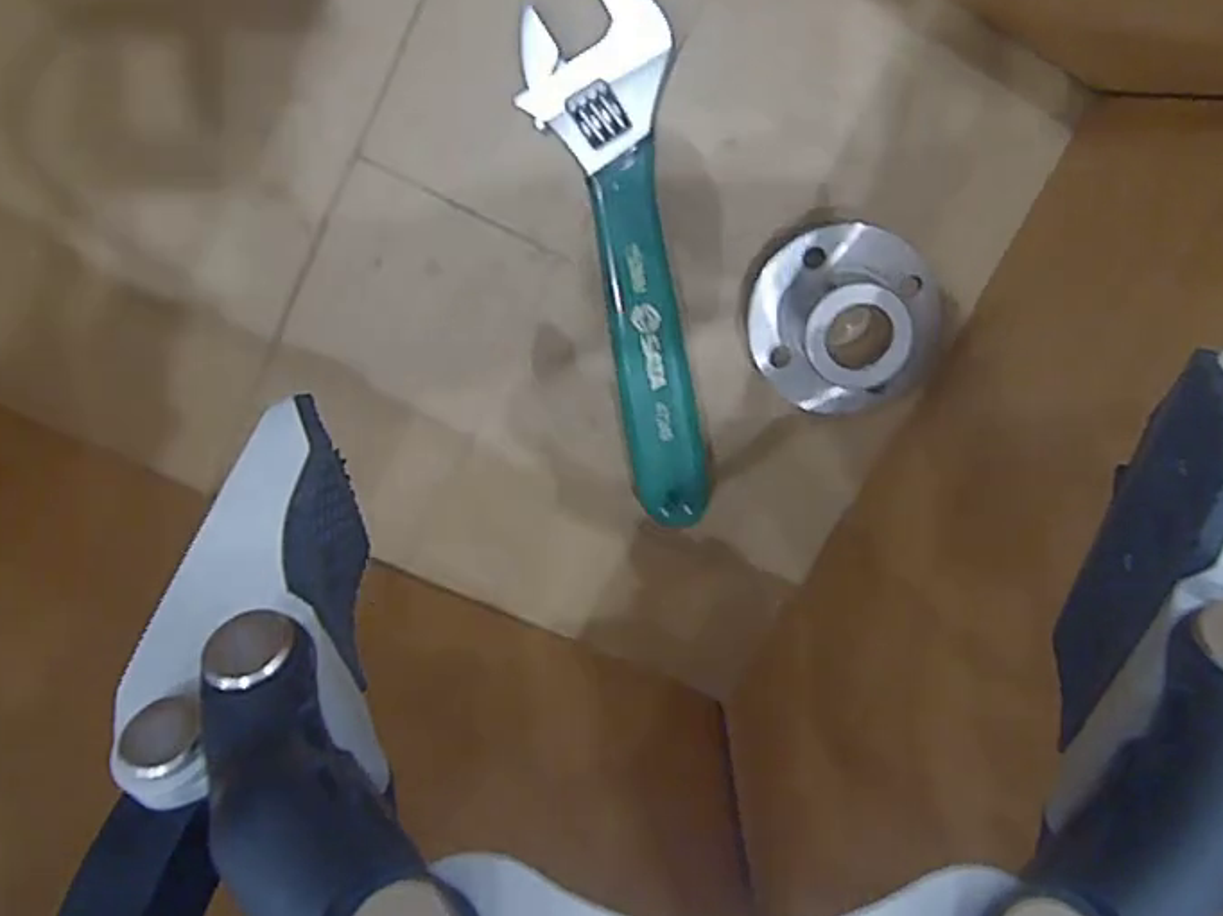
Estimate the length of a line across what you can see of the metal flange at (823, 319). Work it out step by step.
Actual size: about 5.7 cm
Edges: (747, 331), (942, 303)
Size in the image = sqrt((942 - 747)^2 + (331 - 303)^2) = 197 px
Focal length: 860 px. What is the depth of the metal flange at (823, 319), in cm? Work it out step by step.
Distance = focal length * actual size / size in the image = 860 * 5.7 / 197 = 24.9 cm
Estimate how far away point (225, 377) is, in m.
0.24
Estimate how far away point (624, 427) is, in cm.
25.3
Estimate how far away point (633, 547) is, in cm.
27.3
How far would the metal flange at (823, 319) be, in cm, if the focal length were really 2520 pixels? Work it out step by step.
Distance = focal length * actual size / size in the image = 2520 * 5.7 / 197 = 72.9 cm
